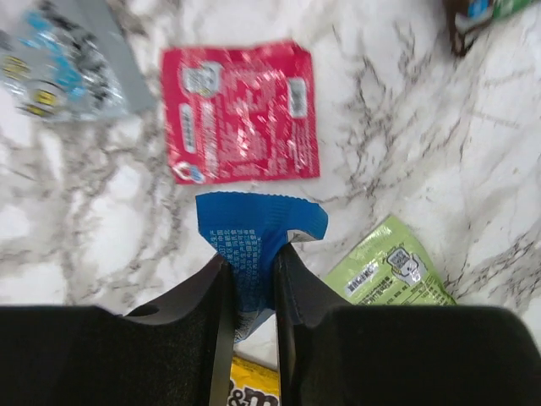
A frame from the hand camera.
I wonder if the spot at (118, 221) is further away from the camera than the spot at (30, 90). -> yes
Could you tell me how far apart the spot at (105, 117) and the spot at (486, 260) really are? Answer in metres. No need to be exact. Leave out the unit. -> 0.29
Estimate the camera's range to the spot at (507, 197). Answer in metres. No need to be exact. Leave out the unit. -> 0.21
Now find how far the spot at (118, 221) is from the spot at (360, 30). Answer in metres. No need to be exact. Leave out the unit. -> 0.23
